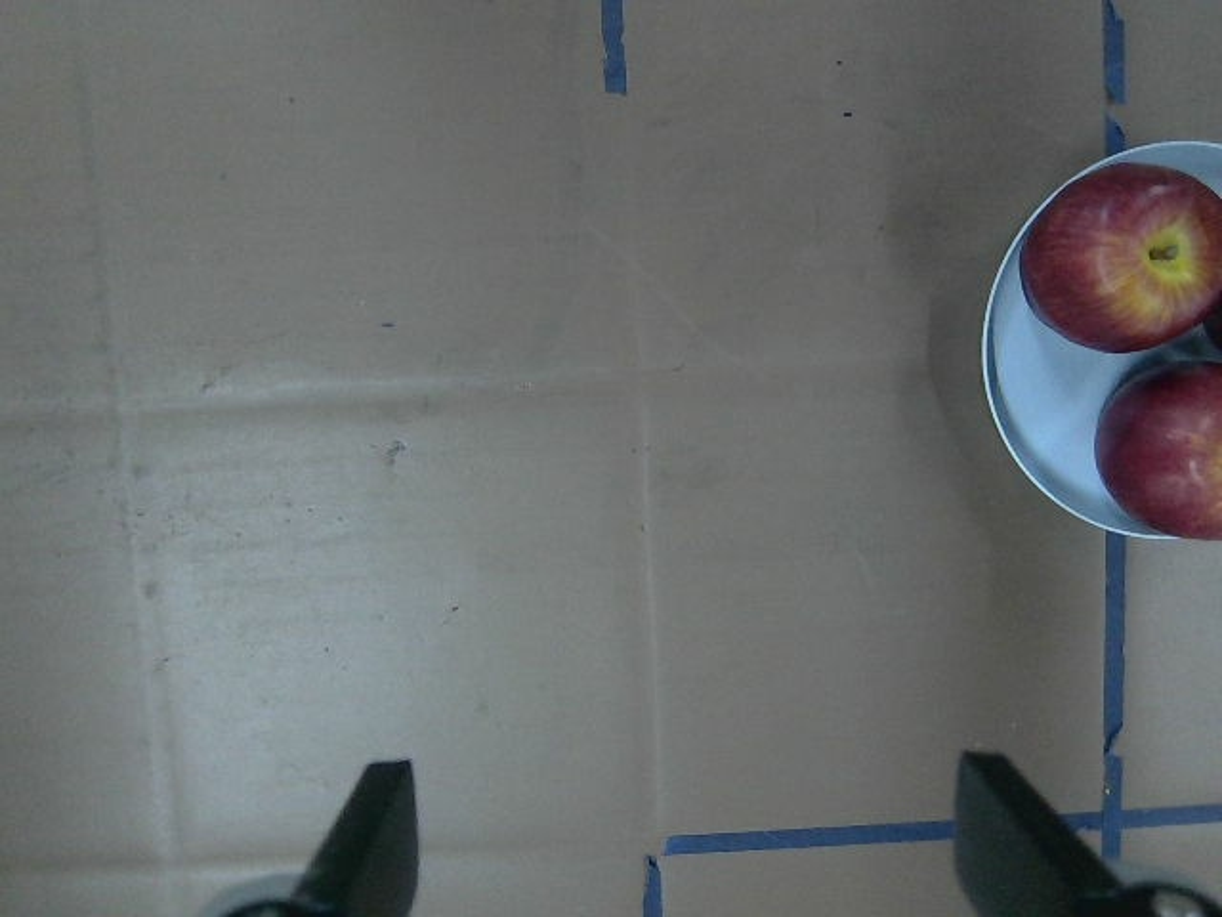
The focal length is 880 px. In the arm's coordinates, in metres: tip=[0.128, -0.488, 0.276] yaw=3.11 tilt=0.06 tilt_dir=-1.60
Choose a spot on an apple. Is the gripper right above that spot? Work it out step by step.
Apple: pixel (1121, 253)
Spot straight below the gripper: (642, 558)
Gap right in the picture ≈ 0.191 m
Gap up in the picture ≈ 0.130 m
Picture right, in the arm's axes = (cos(yaw), sin(yaw)) = (cos(3.11), sin(3.11)) = (-1.000, 0.032)
Picture up, in the arm's axes = (-sin(yaw), cos(yaw)) = (-0.032, -1.000)
Move = gap right · picture right + gap up · picture up = 0.191 · (-1.000, 0.032) + 0.130 · (-0.032, -1.000) = (-0.195, -0.124) m
Target = tip + move = (0.128, -0.488) + (-0.195, -0.124) = (-0.067, -0.612) m
Distance to move = √((-0.195)² + (-0.124)²) = 0.231 m
Lined up (within 0.02 m)? 0.231 ≥ 0.02, so no
